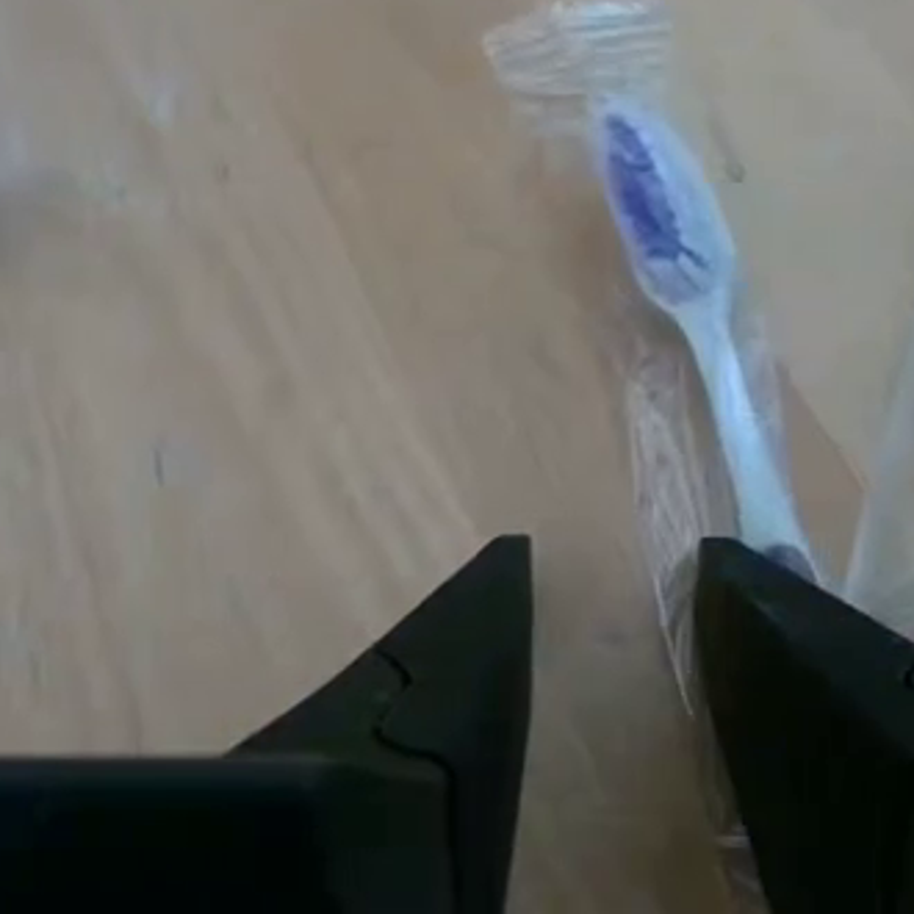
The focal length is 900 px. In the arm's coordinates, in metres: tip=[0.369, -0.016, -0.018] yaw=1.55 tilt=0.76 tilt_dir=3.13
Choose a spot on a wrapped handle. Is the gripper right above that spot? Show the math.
Wrapped handle: pixel (760, 533)
Where the gripper would land: (611, 571)
Offset right in the picture ≈ 0.017 m
Offset up in the picture ≈ 0.002 m
Picture right, in the arm's axes = (cos(yaw), sin(yaw)) = (cos(1.55), sin(1.55)) = (0.021, 1.000)
Picture up, in the arm's axes = (-sin(yaw), cos(yaw)) = (-1.000, 0.021)
Move = offset right × picture right + offset up × picture up = 0.017 × (0.021, 1.000) + 0.002 × (-1.000, 0.021) = (-0.002, 0.017) m
New position = tip + move = (0.369, -0.016) + (-0.002, 0.017) = (0.367, 0.001) m
Distance to move = √((-0.002)² + 0.017²) = 0.017 m
Lined up (within 0.02 m)? 0.017 < 0.02, so yes
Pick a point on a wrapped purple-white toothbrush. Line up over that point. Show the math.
Wrapped purple-white toothbrush: pixel (702, 333)
Where the gripper would land: (611, 571)
Offset right in the picture ≈ 0.011 m
Offset up in the picture ≈ 0.027 m
Picture right, in the arm's axes = (cos(yaw), sin(yaw)) = (cos(1.55), sin(1.55)) = (0.021, 1.000)
Picture up, in the arm's axes = (-sin(yaw), cos(yaw)) = (-1.000, 0.021)
Move = offset right × picture right + offset up × picture up = 0.011 × (0.021, 1.000) + 0.027 × (-1.000, 0.021) = (-0.027, 0.012) m
New position = tip + move = (0.369, -0.016) + (-0.027, 0.012) = (0.342, -0.004) m
Distance to move = √((-0.027)² + 0.012²) = 0.030 m
Lined up to begin with (within 0.02 m)? 0.030 ≥ 0.02, so no
